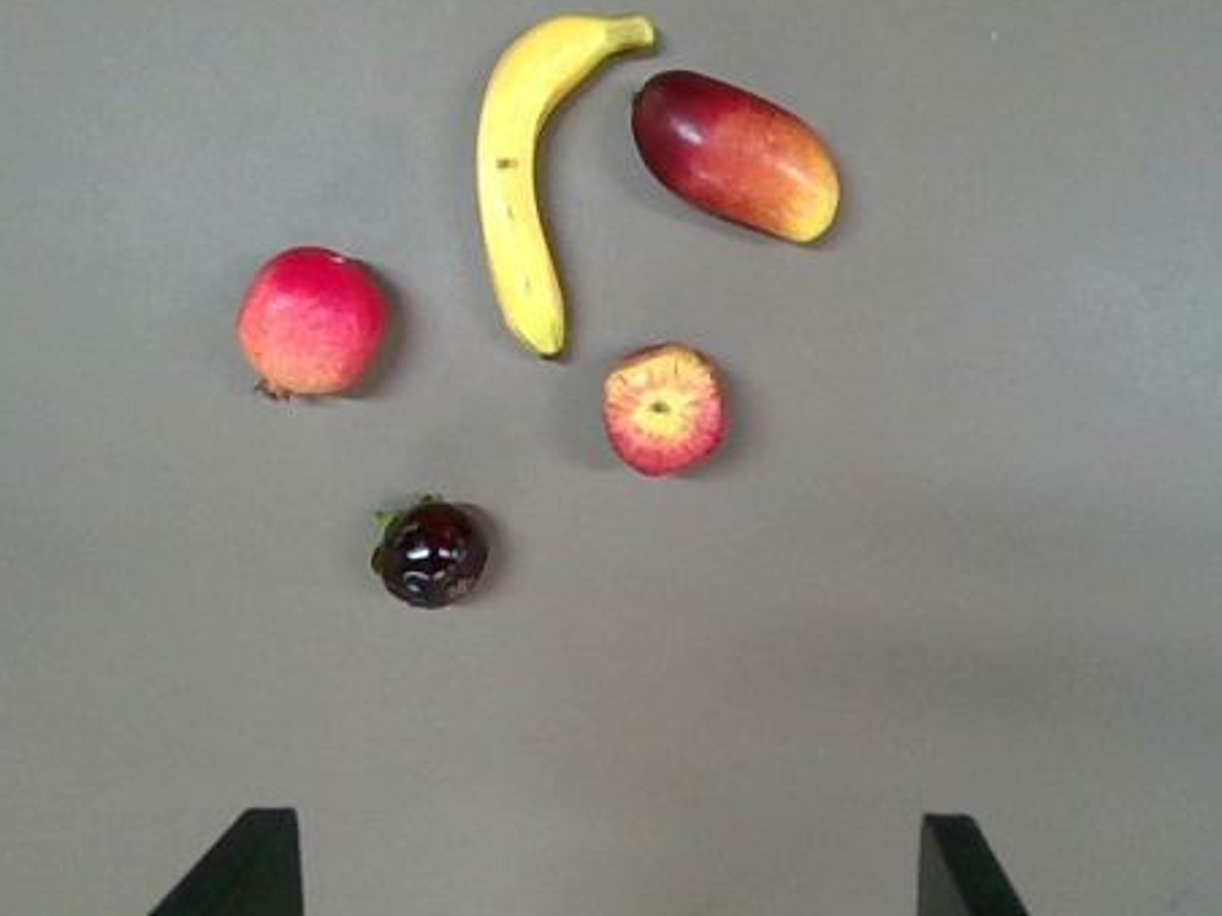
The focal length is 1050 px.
<question>Determine the physical width of the apple. Give it in metres.</question>
<answer>0.064</answer>
<question>i need the depth for the banana
Give it in metres.</question>
<answer>0.565</answer>
